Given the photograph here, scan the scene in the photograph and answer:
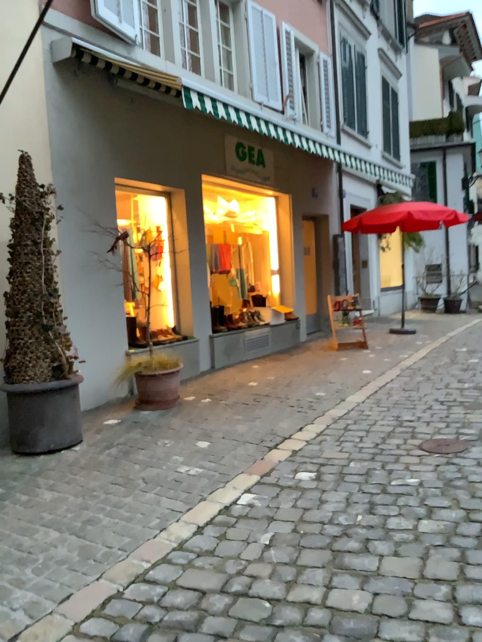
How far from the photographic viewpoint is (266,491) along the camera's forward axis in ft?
10.1

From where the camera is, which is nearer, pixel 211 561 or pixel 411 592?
pixel 411 592

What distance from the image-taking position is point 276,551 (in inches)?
95.2

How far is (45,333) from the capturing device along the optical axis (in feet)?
12.8

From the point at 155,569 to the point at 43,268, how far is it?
7.74 ft

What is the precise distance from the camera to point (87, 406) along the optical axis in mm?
4984

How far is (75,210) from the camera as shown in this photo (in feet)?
15.4

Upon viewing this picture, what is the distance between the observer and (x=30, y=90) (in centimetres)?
436

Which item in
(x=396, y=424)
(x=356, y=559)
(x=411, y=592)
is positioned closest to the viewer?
(x=411, y=592)

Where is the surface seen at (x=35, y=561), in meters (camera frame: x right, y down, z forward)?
(-0.95, 1.15, 2.46)

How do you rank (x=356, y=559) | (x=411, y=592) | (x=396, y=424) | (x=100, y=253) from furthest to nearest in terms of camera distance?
(x=100, y=253)
(x=396, y=424)
(x=356, y=559)
(x=411, y=592)

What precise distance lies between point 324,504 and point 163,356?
2.45 metres

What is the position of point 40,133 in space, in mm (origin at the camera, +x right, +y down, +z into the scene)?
(-1668, -1513, 4449)

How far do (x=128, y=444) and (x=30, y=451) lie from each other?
69cm

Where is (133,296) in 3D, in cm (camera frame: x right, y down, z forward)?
(-96, -16, 478)

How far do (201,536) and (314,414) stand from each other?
203 centimetres

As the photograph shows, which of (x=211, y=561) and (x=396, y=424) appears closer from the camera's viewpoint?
(x=211, y=561)

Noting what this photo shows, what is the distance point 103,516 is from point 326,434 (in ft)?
5.95

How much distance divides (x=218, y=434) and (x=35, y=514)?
1503mm

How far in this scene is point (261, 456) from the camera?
11.9 feet

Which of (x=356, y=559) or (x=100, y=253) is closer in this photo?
(x=356, y=559)

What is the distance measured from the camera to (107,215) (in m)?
4.86

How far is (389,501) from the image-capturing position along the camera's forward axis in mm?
2781
